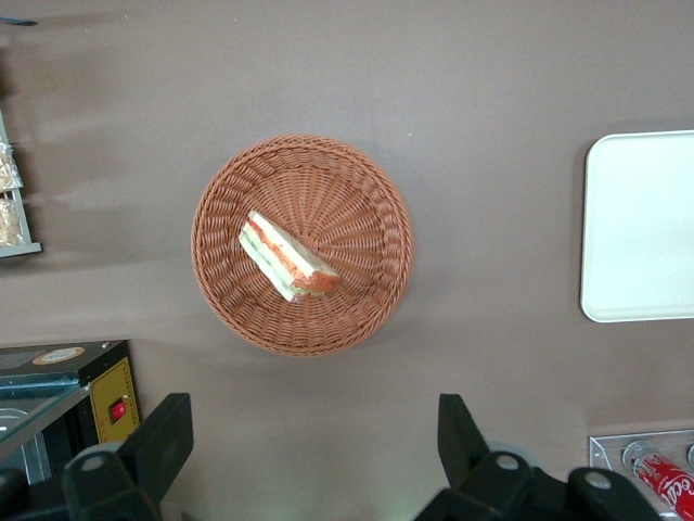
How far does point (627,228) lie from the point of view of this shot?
23.3 inches
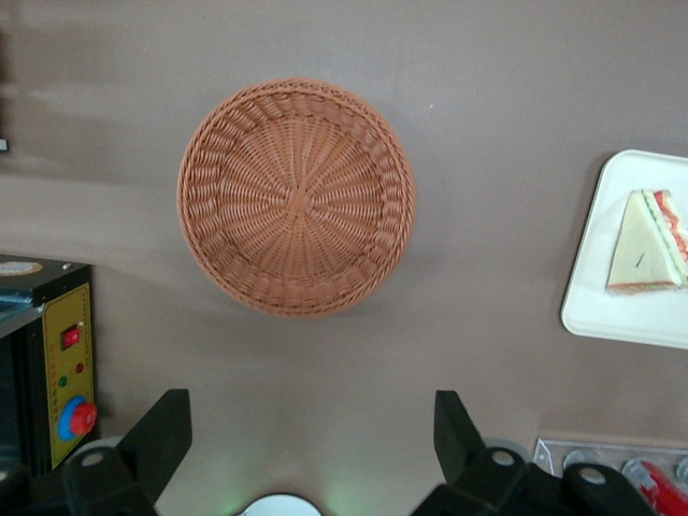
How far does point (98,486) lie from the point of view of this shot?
3.7 inches
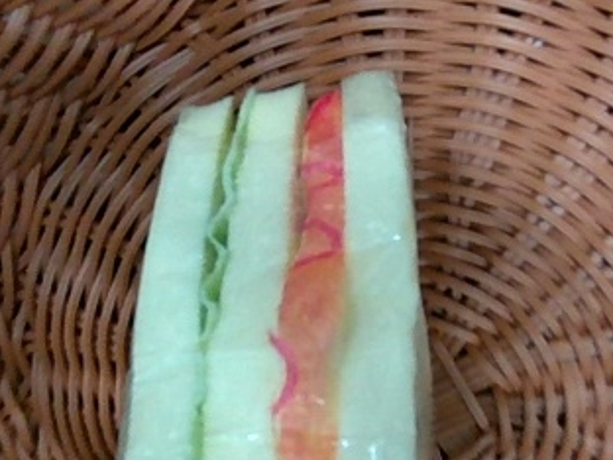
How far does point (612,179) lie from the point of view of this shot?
6.9 inches
